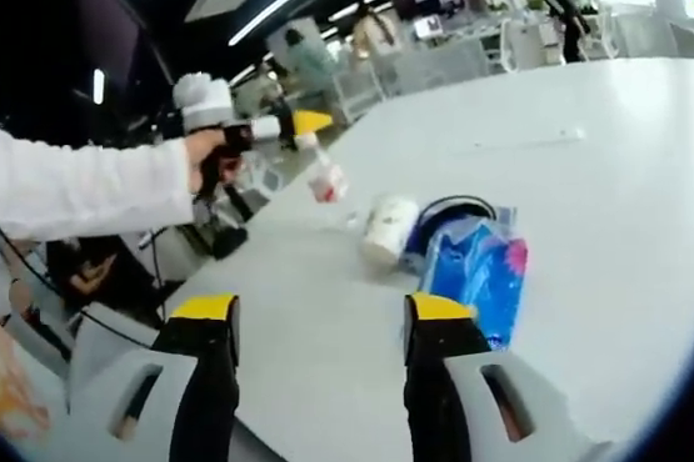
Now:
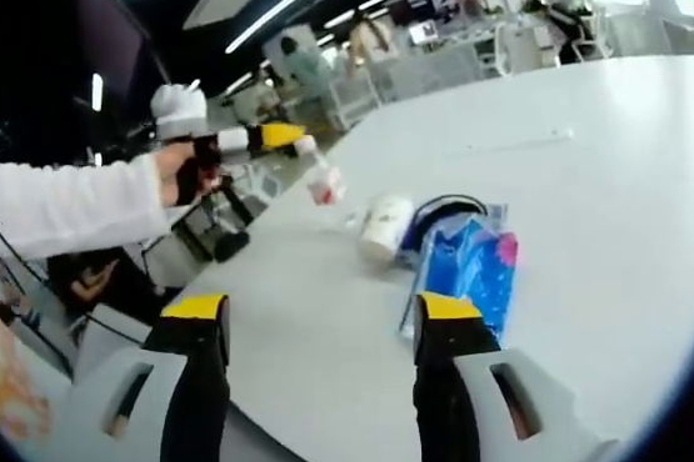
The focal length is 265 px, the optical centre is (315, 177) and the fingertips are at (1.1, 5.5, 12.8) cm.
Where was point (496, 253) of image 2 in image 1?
[505, 261]
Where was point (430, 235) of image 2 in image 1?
[436, 239]
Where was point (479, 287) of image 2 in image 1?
[486, 296]
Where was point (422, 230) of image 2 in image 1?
[427, 232]
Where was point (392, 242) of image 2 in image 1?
[396, 246]
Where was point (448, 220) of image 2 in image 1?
[455, 223]
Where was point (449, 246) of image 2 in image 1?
[456, 252]
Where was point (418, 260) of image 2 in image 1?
[423, 265]
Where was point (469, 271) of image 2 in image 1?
[477, 279]
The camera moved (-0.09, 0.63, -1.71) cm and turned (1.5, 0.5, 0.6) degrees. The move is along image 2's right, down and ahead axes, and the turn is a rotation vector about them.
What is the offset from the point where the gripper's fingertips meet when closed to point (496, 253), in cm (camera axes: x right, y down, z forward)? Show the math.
In image 1: (505, 261)
Lens distortion: too large to triangulate
Estimated depth ≈ 22.0 cm
Right of the camera ≈ 18.7 cm
Down from the camera ≈ 8.0 cm
From the fingertips = (right, down, depth) − fingertips = (18.7, 8.0, 22.0) − (1.1, 5.5, 12.8) = (17.6, 2.5, 9.2) cm
If I closed now, would that point be between the fingertips? no
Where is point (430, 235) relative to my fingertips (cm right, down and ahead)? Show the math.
In image 1: (436, 239)
Lens distortion: small
With the camera's turn undone = (436, 239) rotated by (-1.5, -0.5, -0.6) degrees = (435, 245)
Parallax in y = 245 − 235 = 10 px
Pixels from centre = 245 − 177 = 68 px
Depth = (focal length × move down − pixels from centre × move ahead) ÷ parallax = (265 × 0.63 − 68 × (-1.71)) ÷ 10 = (166.95 − (-116.28)) ÷ 10 = 283.23 ÷ 10 = 28.3 cm
Right of the camera ≈ 13.4 cm
Down from the camera ≈ 6.8 cm
From the fingertips = (right, down, depth) − fingertips = (13.4, 6.8, 28.3) − (1.1, 5.5, 12.8) = (12.3, 1.3, 15.5) cm
If I closed now, would that point be between the fingertips? no
